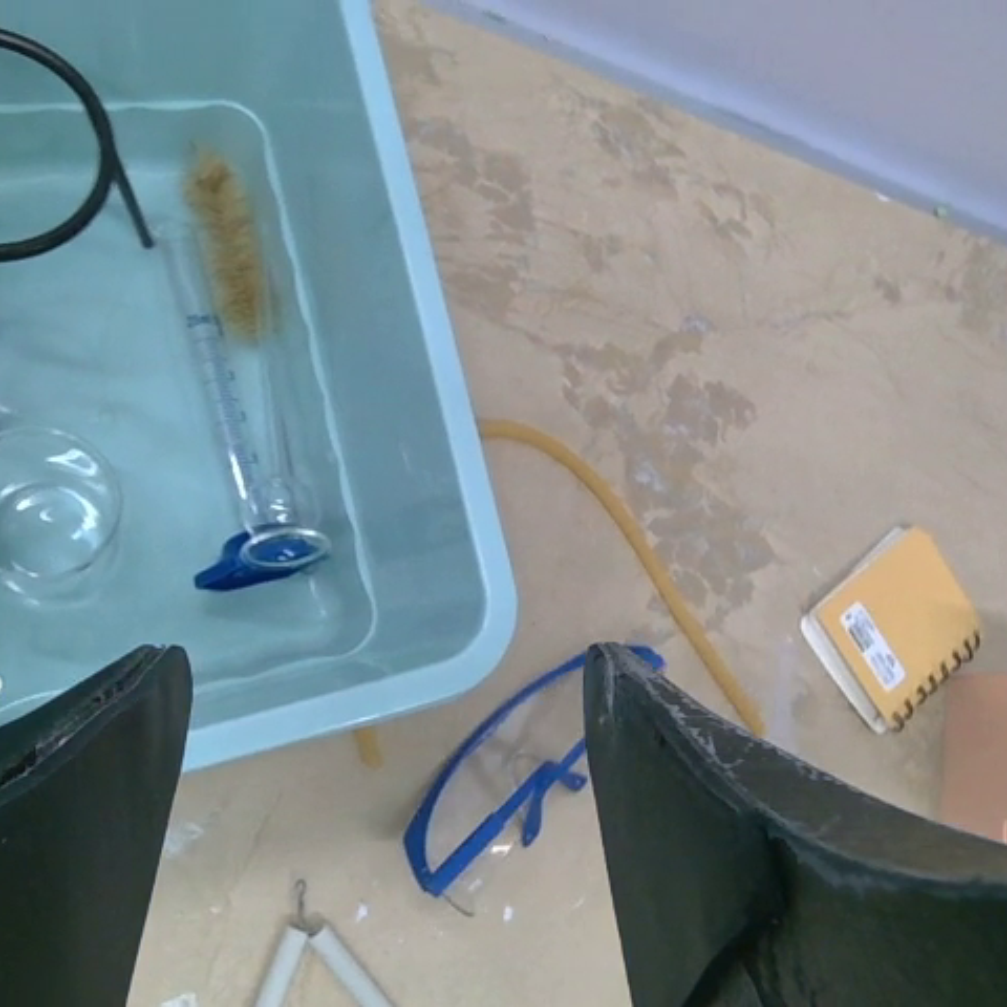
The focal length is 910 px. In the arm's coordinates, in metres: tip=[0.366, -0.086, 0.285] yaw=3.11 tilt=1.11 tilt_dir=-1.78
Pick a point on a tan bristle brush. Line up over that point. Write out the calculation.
Tan bristle brush: at (217, 194)
Going straight down, the gripper lands at: (256, 698)
Gap right in the picture ≈ -0.010 m
Gap up in the picture ≈ 0.237 m
Picture right, in the arm's axes = (cos(yaw), sin(yaw)) = (cos(3.11), sin(3.11)) = (-1.000, 0.032)
Picture up, in the arm's axes = (-sin(yaw), cos(yaw)) = (-0.032, -1.000)
Move = gap right × picture right + gap up × picture up = -0.010 × (-1.000, 0.032) + 0.237 × (-0.032, -1.000) = (0.002, -0.237) m
Target = tip + move = (0.366, -0.086) + (0.002, -0.237) = (0.368, -0.323) m
Length of the move = √(0.002² + (-0.237)²) = 0.237 m
Already lined up (within 0.02 m)? 0.237 ≥ 0.02, so no
